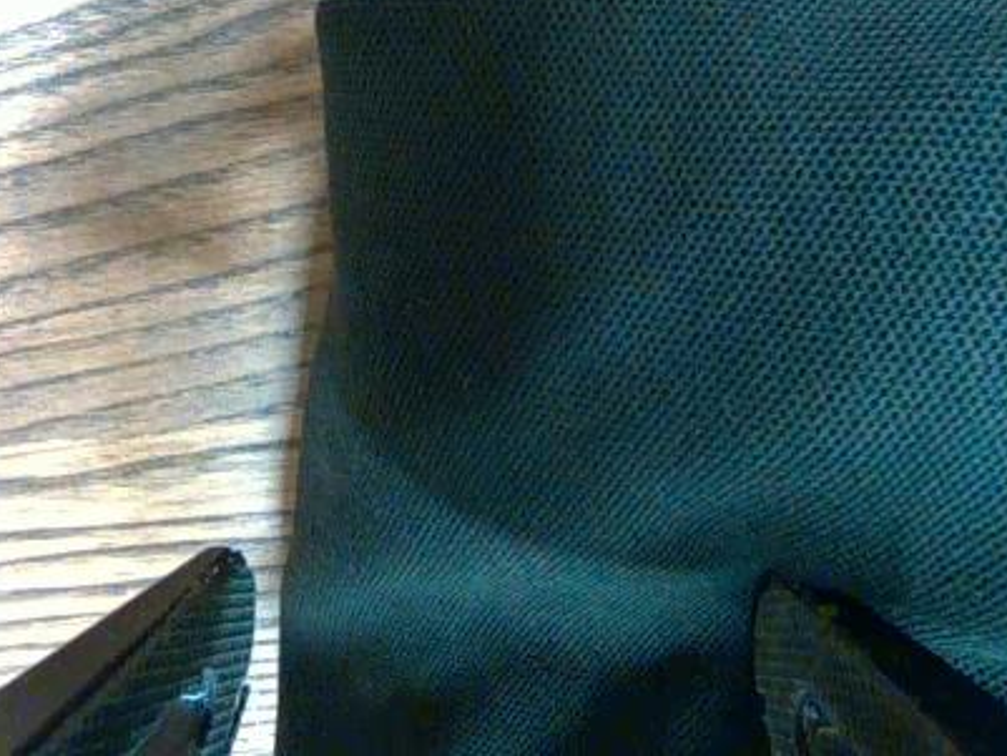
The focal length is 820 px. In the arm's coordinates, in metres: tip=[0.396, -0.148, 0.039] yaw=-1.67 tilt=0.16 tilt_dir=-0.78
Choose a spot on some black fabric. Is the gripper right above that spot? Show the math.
Black fabric: pixel (824, 204)
Going straight down, the gripper lands at: (503, 586)
Offset right in the picture ≈ 0.027 m
Offset up in the picture ≈ 0.049 m
Picture right, in the arm's axes = (cos(yaw), sin(yaw)) = (cos(-1.67), sin(-1.67)) = (-0.099, -0.995)
Picture up, in the arm's axes = (-sin(yaw), cos(yaw)) = (0.995, -0.099)
Move = offset right × picture right + offset up × picture up = 0.027 × (-0.099, -0.995) + 0.049 × (0.995, -0.099) = (0.046, -0.032) m
New position = tip + move = (0.396, -0.148) + (0.046, -0.032) = (0.442, -0.180) m
Length of the move = √(0.046² + (-0.032)²) = 0.056 m
Lined up (within 0.02 m)? 0.056 ≥ 0.02, so no
